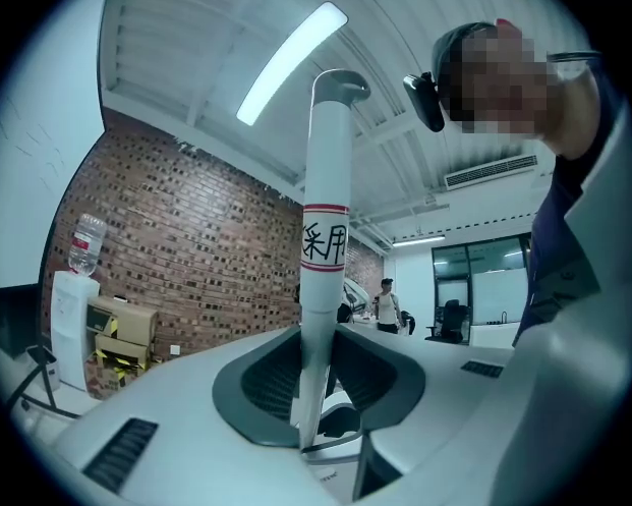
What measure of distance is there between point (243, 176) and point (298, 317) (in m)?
1.952

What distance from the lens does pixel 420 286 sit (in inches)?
129.10

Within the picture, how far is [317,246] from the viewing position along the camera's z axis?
3.32 inches

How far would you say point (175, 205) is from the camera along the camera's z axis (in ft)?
3.623

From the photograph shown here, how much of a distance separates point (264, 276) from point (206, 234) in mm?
780

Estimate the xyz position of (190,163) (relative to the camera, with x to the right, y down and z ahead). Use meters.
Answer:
(-1.312, -0.924, 1.181)

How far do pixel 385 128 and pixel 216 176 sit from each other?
1858 millimetres

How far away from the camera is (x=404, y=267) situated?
11.967 ft

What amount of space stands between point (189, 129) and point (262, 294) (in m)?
2.113

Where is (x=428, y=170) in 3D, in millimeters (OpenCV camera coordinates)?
(1526, -1093, 1626)

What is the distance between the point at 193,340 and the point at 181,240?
3.128 ft

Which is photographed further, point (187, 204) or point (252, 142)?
point (252, 142)

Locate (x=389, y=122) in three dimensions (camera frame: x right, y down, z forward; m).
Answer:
(0.751, -1.314, 1.168)

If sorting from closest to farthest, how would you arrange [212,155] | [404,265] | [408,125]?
[408,125] < [212,155] < [404,265]

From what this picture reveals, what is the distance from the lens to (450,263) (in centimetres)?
297.8

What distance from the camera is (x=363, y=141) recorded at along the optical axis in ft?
4.622

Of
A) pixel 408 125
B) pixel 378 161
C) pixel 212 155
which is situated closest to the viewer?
pixel 408 125

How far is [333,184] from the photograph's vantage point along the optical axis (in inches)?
3.09

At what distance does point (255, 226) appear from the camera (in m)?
1.714

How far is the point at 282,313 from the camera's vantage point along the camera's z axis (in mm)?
1860

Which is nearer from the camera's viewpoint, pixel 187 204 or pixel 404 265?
pixel 187 204

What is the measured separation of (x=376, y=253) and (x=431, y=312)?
1990 mm

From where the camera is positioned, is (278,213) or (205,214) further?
(278,213)
